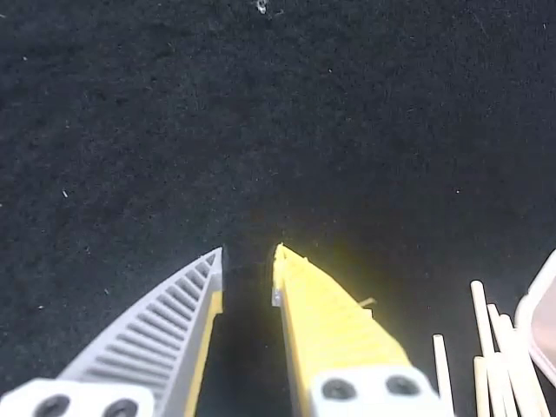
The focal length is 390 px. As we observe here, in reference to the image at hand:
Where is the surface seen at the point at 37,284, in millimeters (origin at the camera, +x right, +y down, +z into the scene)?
(-86, 30, 148)

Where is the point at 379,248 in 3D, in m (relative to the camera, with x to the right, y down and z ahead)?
(0.055, 0.022, 0.195)

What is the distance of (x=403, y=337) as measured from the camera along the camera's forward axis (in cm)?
19.4

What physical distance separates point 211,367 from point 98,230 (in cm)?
7.2

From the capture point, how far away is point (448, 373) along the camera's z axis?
199 mm

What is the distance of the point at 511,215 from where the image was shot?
226 millimetres

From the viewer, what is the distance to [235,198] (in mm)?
175

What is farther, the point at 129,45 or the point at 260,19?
the point at 260,19

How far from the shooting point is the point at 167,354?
0.088 metres

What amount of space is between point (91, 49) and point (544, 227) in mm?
257

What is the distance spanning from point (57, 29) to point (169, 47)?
1.75 inches

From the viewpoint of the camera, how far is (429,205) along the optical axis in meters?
0.208

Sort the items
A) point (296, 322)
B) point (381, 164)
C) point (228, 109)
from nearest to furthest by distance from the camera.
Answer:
point (296, 322)
point (228, 109)
point (381, 164)

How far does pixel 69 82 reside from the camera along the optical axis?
6.30 inches

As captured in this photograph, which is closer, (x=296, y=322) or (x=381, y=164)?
(x=296, y=322)

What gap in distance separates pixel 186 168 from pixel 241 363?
86mm

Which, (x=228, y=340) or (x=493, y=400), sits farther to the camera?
(x=493, y=400)

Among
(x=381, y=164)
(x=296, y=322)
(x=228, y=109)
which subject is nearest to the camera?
(x=296, y=322)

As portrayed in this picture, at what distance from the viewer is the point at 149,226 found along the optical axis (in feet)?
0.533

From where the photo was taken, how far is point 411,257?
0.200 meters

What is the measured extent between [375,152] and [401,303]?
0.251 ft

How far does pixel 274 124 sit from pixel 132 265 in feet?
0.291

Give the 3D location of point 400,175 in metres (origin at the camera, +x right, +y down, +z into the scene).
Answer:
(0.068, -0.014, 0.204)
